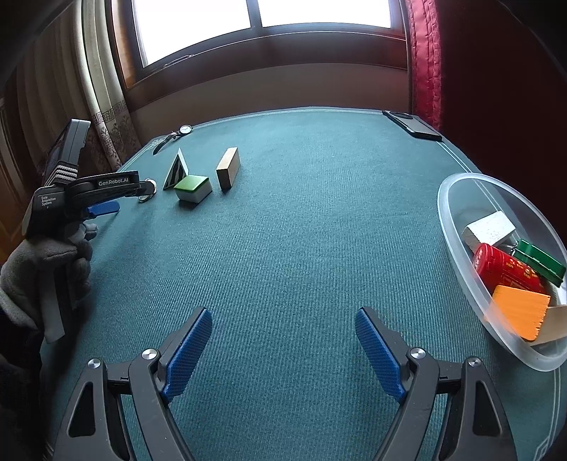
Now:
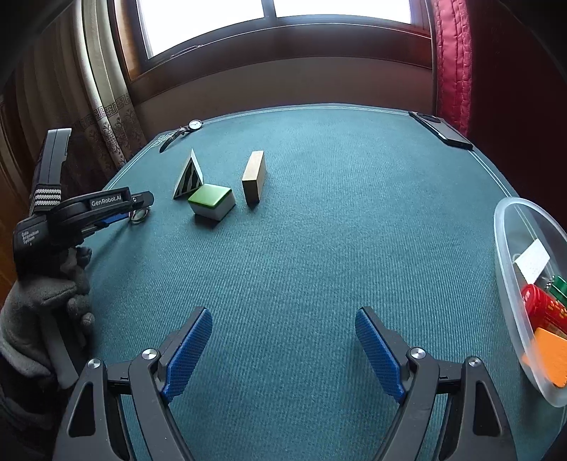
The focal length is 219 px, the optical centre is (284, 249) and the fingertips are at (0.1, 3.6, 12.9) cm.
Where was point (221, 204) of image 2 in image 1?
[200, 189]
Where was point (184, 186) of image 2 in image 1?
[172, 179]
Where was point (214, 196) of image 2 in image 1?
[194, 183]
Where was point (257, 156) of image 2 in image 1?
[231, 151]
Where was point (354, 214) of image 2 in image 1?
[308, 193]
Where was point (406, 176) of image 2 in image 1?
[362, 163]
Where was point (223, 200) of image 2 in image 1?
[201, 186]
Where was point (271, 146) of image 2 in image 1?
[247, 145]
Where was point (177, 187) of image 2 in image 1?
[166, 179]
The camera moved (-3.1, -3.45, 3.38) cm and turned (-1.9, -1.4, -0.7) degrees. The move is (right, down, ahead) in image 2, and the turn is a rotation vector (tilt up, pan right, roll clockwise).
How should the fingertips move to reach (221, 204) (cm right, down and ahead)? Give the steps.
In image 1: (200, 189)
Lens distortion: too large to triangulate
Estimated depth: about 19.3 cm
Right of the camera: about -5.8 cm
Down from the camera: about -4.2 cm
Offset = (right, down, depth) - fingertips = (-5.8, -4.2, 19.3) - (0.1, 3.6, 12.9) = (-5.9, -7.8, 6.4) cm
If I closed now, would that point be between the fingertips? no
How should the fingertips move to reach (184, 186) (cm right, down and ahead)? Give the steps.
In image 1: (172, 179)
Lens distortion: too large to triangulate
Estimated depth: about 23.4 cm
Right of the camera: about -12.0 cm
Down from the camera: about -7.5 cm
Offset = (right, down, depth) - fingertips = (-12.0, -7.5, 23.4) - (0.1, 3.6, 12.9) = (-12.1, -11.1, 10.5) cm
If I closed now, would that point be between the fingertips? no
